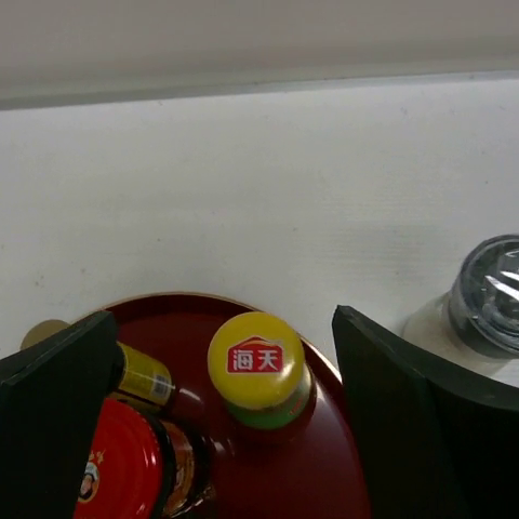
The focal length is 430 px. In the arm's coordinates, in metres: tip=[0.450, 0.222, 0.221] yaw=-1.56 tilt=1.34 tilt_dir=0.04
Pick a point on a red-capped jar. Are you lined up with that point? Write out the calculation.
Red-capped jar: at (145, 470)
Where the gripper would land if it went straight down: (223, 319)
Error right in the picture ≈ -0.045 m
Error up in the picture ≈ -0.048 m
Picture right, in the arm's axes = (cos(yaw), sin(yaw)) = (cos(-1.56), sin(-1.56)) = (0.011, -1.000)
Picture up, in the arm's axes = (-sin(yaw), cos(yaw)) = (1.000, 0.011)
Move = error right · picture right + error up · picture up = -0.045 · (0.011, -1.000) + (-0.048) · (1.000, 0.011) = (-0.048, 0.044) m
Target = tip + move = (0.450, 0.222) + (-0.048, 0.044) = (0.402, 0.266) m
Length of the move = √((-0.048)² + 0.044²) = 0.065 m
Lined up (within 0.02 m)? 0.065 ≥ 0.02, so no
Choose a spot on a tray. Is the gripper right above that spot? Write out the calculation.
Tray: at (308, 476)
Where the gripper would land if it went straight down: (223, 319)
Error right in the picture ≈ 0.026 m
Error up in the picture ≈ -0.050 m
Picture right, in the arm's axes = (cos(yaw), sin(yaw)) = (cos(-1.56), sin(-1.56)) = (0.011, -1.000)
Picture up, in the arm's axes = (-sin(yaw), cos(yaw)) = (1.000, 0.011)
Move = error right · picture right + error up · picture up = 0.026 · (0.011, -1.000) + (-0.050) · (1.000, 0.011) = (-0.050, -0.027) m
Target = tip + move = (0.450, 0.222) + (-0.050, -0.027) = (0.400, 0.195) m
Length of the move = √((-0.050)² + (-0.027)²) = 0.057 m
Lined up (within 0.02 m)? 0.057 ≥ 0.02, so no
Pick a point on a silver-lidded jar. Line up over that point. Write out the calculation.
Silver-lidded jar: at (513, 302)
Where the gripper would land if it went straight down: (223, 319)
Error right in the picture ≈ 0.127 m
Error up in the picture ≈ 0.022 m
Picture right, in the arm's axes = (cos(yaw), sin(yaw)) = (cos(-1.56), sin(-1.56)) = (0.011, -1.000)
Picture up, in the arm's axes = (-sin(yaw), cos(yaw)) = (1.000, 0.011)
Move = error right · picture right + error up · picture up = 0.127 · (0.011, -1.000) + 0.022 · (1.000, 0.011) = (0.023, -0.127) m
Target = tip + move = (0.450, 0.222) + (0.023, -0.127) = (0.473, 0.095) m
Length of the move = √(0.023² + (-0.127)²) = 0.129 m
Lined up before moving (within 0.02 m)? 0.129 ≥ 0.02, so no
